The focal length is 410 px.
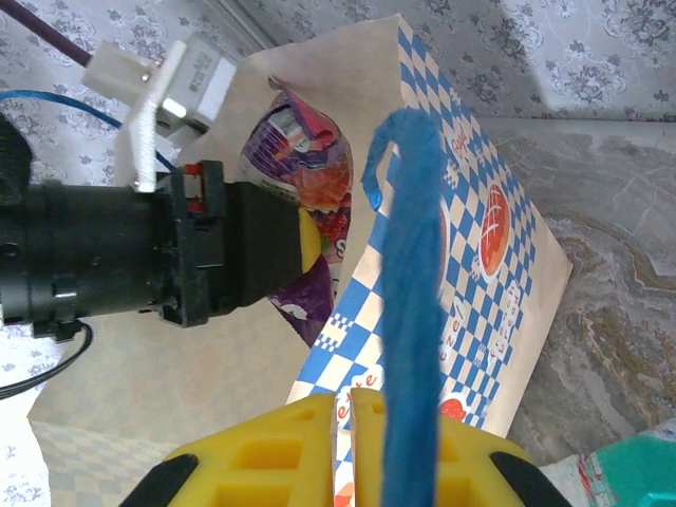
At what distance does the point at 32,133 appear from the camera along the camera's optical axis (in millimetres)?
498

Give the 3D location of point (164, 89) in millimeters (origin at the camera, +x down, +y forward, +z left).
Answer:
(-73, 181, 77)

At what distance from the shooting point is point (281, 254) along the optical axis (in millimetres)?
204

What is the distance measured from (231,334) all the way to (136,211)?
0.179 metres

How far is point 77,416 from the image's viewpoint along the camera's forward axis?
253mm

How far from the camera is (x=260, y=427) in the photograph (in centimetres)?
7.2

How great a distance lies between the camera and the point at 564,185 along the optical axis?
0.398 meters

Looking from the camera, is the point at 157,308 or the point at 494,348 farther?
the point at 494,348

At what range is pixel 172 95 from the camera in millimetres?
183

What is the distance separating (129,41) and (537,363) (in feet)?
1.981

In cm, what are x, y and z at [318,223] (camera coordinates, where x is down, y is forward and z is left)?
(-1.7, 22.6, 1.1)

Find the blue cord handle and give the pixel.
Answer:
(411,265)

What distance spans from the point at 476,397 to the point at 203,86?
0.228 meters

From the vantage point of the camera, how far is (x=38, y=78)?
48.8 centimetres

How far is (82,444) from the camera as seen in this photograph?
25.0 cm

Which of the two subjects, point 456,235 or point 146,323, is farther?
point 146,323

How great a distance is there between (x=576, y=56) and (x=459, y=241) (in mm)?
286

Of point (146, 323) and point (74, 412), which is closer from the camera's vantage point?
point (74, 412)
